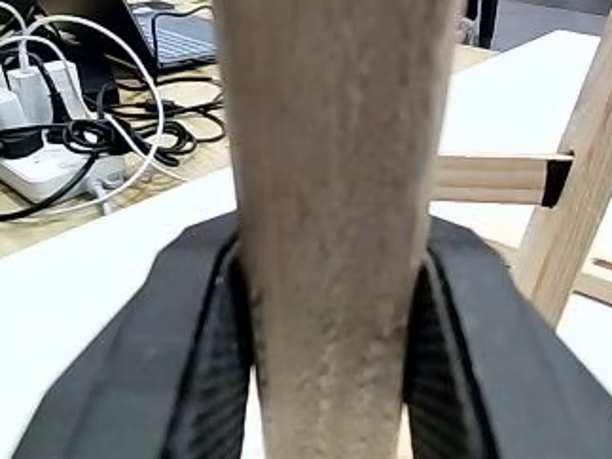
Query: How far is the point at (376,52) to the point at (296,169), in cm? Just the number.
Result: 1.5
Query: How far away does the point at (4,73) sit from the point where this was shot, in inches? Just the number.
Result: 21.0
